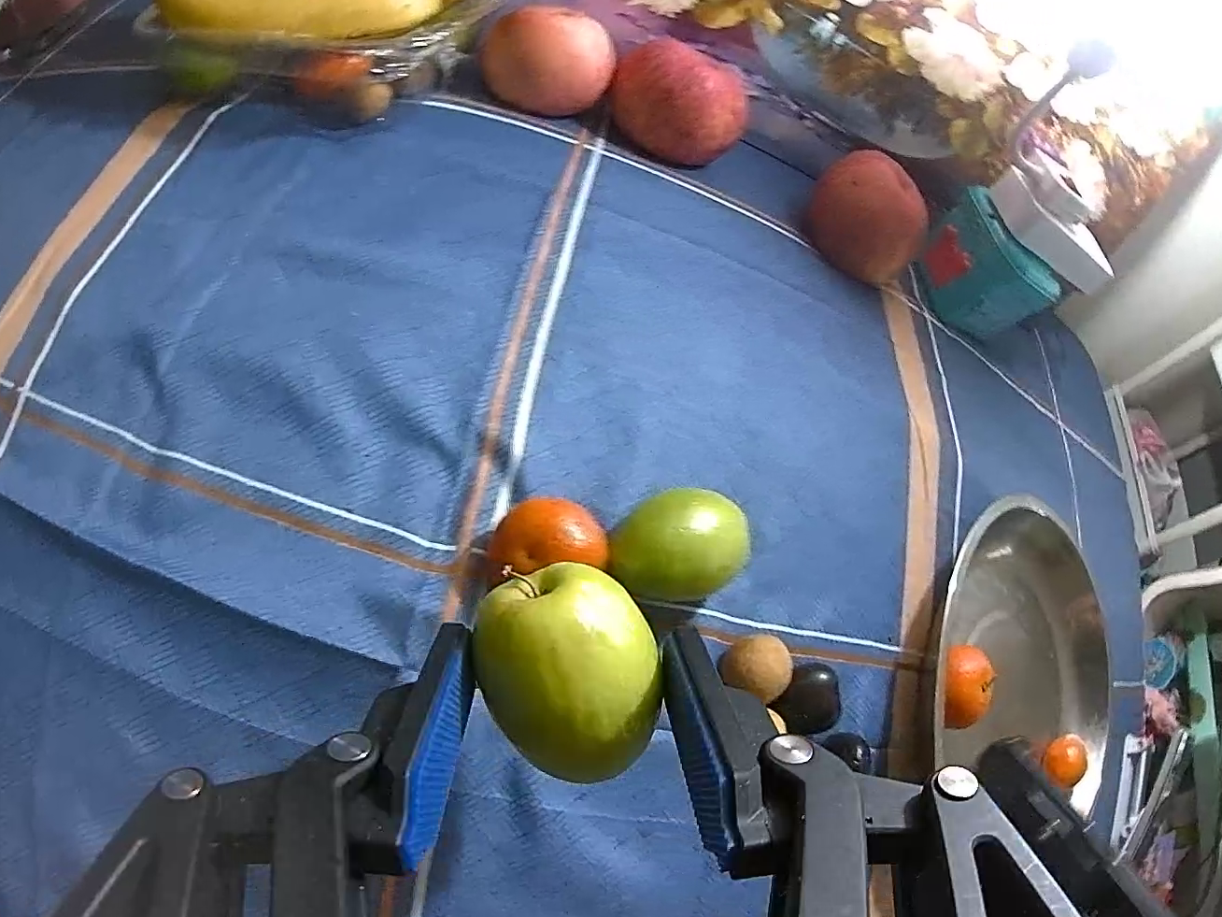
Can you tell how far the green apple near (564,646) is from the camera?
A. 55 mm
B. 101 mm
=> B
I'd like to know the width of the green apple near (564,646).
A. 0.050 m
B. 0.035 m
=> B
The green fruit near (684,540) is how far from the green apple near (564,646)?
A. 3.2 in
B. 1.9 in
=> A
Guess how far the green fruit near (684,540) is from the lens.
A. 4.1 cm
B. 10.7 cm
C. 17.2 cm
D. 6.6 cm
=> C
